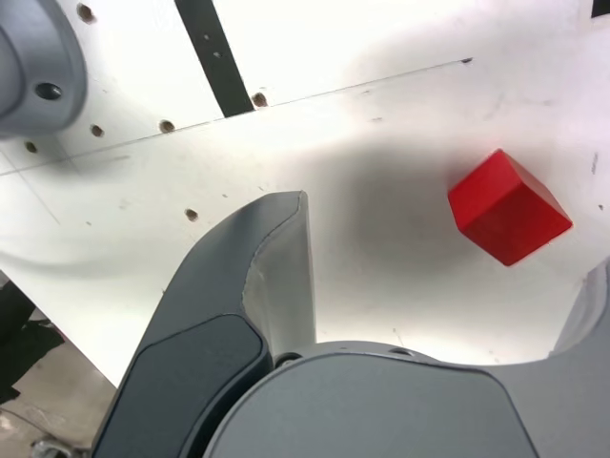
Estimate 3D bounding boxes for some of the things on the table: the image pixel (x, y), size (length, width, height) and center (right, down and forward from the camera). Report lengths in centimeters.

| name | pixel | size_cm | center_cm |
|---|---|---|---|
| red cube | [503, 209] | [4.1, 4.1, 4.0] | [11.2, -1.5, 20.8] |

